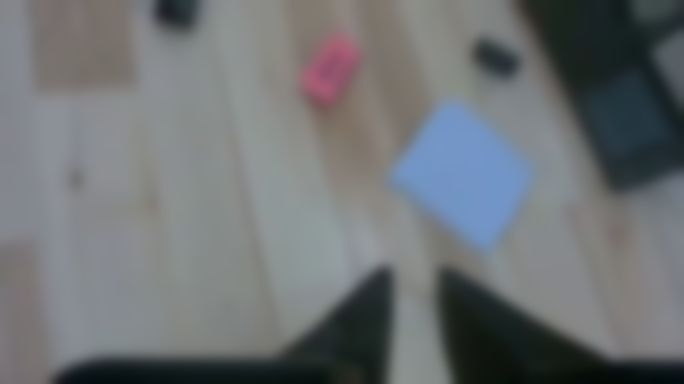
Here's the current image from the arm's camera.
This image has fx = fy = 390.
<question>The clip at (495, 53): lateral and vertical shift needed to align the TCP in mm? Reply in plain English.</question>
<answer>About 70mm right and 66mm up.</answer>
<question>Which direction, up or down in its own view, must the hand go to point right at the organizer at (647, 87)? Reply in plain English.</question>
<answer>The answer is up.</answer>
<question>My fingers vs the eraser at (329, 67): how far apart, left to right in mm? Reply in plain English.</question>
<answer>Probably 41mm left.</answer>
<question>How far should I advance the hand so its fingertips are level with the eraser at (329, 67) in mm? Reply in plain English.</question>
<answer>155mm from the fingertips.</answer>
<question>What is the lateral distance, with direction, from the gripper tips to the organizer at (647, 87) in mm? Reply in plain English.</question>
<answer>Close to 212mm right.</answer>
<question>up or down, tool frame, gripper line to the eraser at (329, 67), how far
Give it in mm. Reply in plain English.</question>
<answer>Go 57mm up.</answer>
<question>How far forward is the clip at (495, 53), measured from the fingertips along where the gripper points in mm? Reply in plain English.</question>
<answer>196mm more.</answer>
